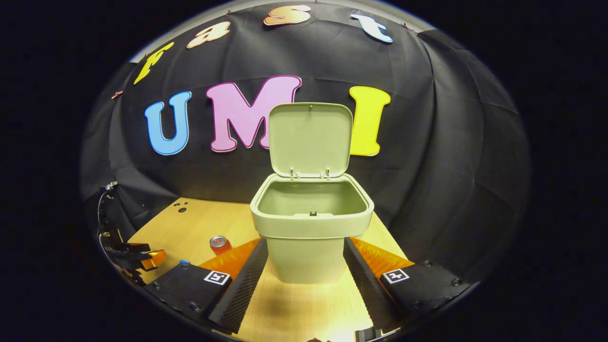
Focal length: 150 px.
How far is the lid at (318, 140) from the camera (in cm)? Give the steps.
Real size ≈ 18.9 cm
Edge pixels: (269, 140), (350, 140)
Apparent size = 350 − 269 = 81 px
Distance from the camera = focal length × real size / apparent size = 150 × 18.9 / 81 = 35.0 cm
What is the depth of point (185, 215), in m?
0.592
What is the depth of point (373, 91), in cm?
42.4
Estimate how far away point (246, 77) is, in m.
0.398
